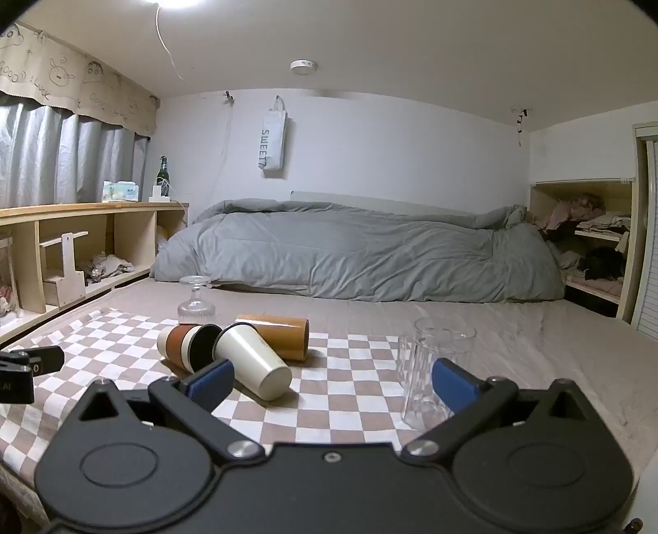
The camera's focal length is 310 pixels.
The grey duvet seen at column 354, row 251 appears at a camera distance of 123 cm.
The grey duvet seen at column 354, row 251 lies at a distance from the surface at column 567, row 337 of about 88 cm.
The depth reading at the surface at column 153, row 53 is 82 cm.
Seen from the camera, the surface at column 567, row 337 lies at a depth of 80 cm.
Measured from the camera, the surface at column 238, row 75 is 117 cm away.
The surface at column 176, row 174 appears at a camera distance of 143 cm.
